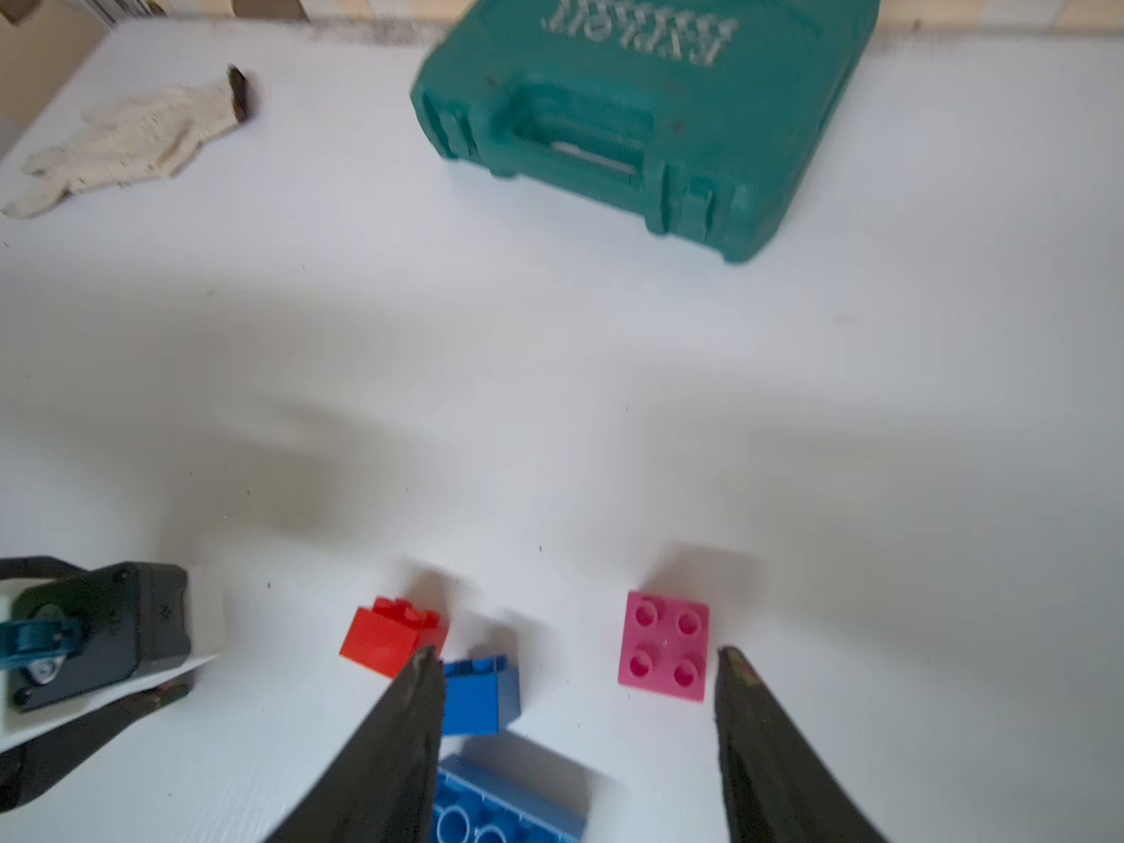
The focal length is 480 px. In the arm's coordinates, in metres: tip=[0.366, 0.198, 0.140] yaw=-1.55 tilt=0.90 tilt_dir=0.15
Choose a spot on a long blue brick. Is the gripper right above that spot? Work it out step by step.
Long blue brick: pixel (504, 805)
Going straight down, the gripper lands at: (615, 664)
Offset right in the image ≈ -0.045 m
Offset up in the image ≈ -0.047 m
Image right, in the arm's axes = (cos(yaw), sin(yaw)) = (cos(-1.55), sin(-1.55)) = (0.021, -1.000)
Image up, in the arm's axes = (-sin(yaw), cos(yaw)) = (1.000, 0.021)
Move = offset right × image right + offset up × image up = -0.045 × (0.021, -1.000) + (-0.047) × (1.000, 0.021) = (-0.048, 0.044) m
New position = tip + move = (0.366, 0.198) + (-0.048, 0.044) = (0.318, 0.242) m
Length of the move = √((-0.048)² + 0.044²) = 0.065 m
Lined up (within 0.02 m)? 0.065 ≥ 0.02, so no
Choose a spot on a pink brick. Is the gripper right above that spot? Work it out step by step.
Pink brick: pixel (663, 646)
Going straight down, the gripper lands at: (615, 664)
Offset right in the image ≈ 0.019 m
Offset up in the image ≈ 0.006 m
Image right, in the arm's axes = (cos(yaw), sin(yaw)) = (cos(-1.55), sin(-1.55)) = (0.021, -1.000)
Image up, in the arm's axes = (-sin(yaw), cos(yaw)) = (1.000, 0.021)
Move = offset right × image right + offset up × image up = 0.019 × (0.021, -1.000) + 0.006 × (1.000, 0.021) = (0.006, -0.019) m
New position = tip + move = (0.366, 0.198) + (0.006, -0.019) = (0.372, 0.179) m
Length of the move = √(0.006² + (-0.019)²) = 0.01992 m
Lined up (within 0.02 m)? 0.01992 < 0.02, so yes
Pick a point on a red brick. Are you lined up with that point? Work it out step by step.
Red brick: pixel (391, 640)
Going straight down, the gripper lands at: (615, 664)
Offset right in the image ≈ -0.094 m
Offset up in the image ≈ 0.006 m
Image right, in the arm's axes = (cos(yaw), sin(yaw)) = (cos(-1.55), sin(-1.55)) = (0.021, -1.000)
Image up, in the arm's axes = (-sin(yaw), cos(yaw)) = (1.000, 0.021)
Move = offset right × image right + offset up × image up = -0.094 × (0.021, -1.000) + 0.006 × (1.000, 0.021) = (0.004, 0.094) m
New position = tip + move = (0.366, 0.198) + (0.004, 0.094) = (0.370, 0.292) m
Length of the move = √(0.004² + 0.094²) = 0.094 m
Lined up (within 0.02 m)? 0.094 ≥ 0.02, so no
